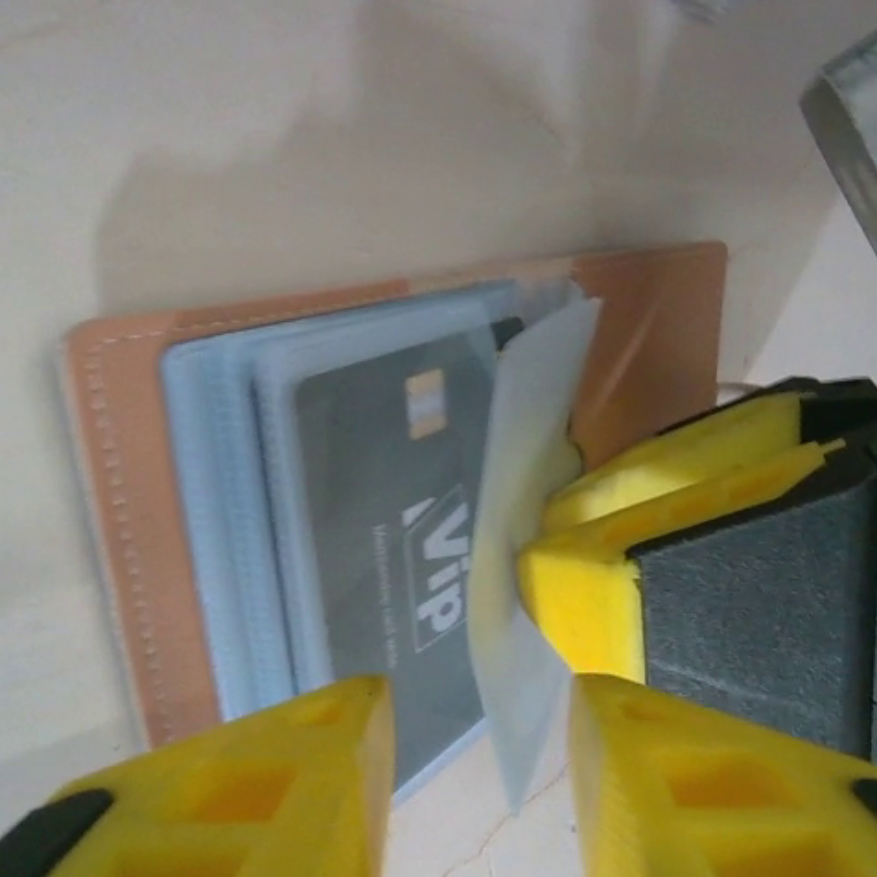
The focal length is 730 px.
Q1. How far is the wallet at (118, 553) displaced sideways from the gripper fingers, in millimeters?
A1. 55 millimeters to the left

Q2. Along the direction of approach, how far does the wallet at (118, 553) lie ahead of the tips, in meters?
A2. Approx. 0.02 meters

